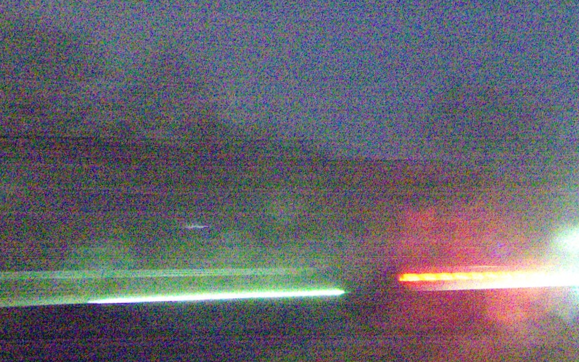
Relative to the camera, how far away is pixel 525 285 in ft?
19.4

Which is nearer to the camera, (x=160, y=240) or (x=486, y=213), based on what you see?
(x=160, y=240)

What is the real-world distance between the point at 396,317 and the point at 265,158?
106ft

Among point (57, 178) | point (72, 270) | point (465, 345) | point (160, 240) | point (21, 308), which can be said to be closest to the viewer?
point (465, 345)

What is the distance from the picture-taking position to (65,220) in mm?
29356

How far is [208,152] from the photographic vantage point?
35935mm

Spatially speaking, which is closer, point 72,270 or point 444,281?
point 444,281

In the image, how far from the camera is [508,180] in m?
45.5

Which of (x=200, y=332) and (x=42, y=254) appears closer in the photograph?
(x=200, y=332)

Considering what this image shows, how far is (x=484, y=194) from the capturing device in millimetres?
43681

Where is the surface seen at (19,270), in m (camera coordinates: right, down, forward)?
(-9.99, 3.29, 22.82)

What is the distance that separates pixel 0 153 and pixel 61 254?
8.32 metres

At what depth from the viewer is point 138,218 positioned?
3131 cm

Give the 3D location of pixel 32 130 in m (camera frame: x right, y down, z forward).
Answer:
(-12.33, -2.27, 30.21)

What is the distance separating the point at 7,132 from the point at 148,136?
6.38 m

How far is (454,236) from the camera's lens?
37.5 m

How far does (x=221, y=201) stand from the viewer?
116 feet

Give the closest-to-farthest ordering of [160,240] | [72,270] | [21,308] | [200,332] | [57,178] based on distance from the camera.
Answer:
[21,308]
[200,332]
[72,270]
[160,240]
[57,178]

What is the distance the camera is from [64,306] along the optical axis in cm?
419

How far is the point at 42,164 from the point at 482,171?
30.7m

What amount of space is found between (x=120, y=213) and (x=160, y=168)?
3098mm

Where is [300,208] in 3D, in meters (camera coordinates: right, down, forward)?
(0.78, 1.65, 35.54)

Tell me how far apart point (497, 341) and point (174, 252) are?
86.9 ft
